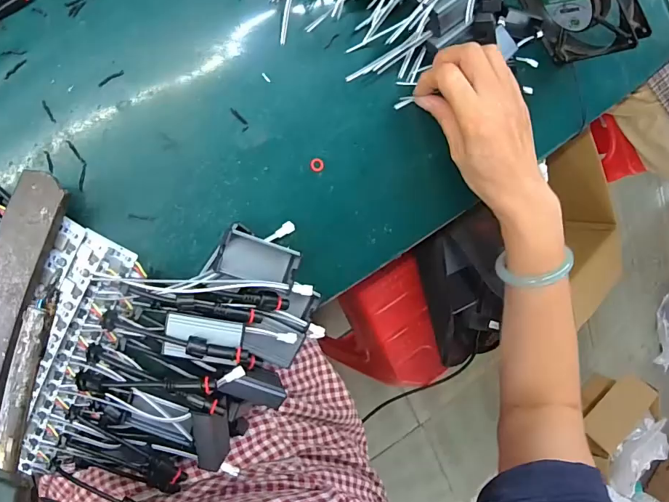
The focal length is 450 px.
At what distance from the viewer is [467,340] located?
0.666 metres

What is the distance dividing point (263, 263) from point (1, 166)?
19.7 centimetres

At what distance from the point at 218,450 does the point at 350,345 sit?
49.4cm

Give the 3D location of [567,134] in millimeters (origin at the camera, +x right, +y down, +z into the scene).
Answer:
(253, -123, 425)

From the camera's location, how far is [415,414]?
49.45 inches

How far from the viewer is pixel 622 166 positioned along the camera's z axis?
3.195 feet

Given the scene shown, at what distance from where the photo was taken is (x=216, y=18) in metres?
0.284

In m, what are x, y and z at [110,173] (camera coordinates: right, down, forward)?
(-0.149, -0.052, 0.270)

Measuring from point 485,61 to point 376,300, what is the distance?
0.382m

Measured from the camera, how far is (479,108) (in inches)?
11.57

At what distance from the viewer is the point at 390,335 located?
62.5 cm

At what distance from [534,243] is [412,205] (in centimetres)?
10.4

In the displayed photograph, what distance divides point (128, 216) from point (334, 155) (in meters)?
0.154

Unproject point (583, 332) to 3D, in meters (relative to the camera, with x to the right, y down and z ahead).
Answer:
(0.983, 0.321, 1.552)

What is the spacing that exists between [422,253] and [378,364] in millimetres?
187

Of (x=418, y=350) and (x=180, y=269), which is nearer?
(x=180, y=269)

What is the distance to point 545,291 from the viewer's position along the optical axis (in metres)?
0.343

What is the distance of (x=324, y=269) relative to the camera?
1.088 ft

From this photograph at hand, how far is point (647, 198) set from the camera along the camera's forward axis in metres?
1.707
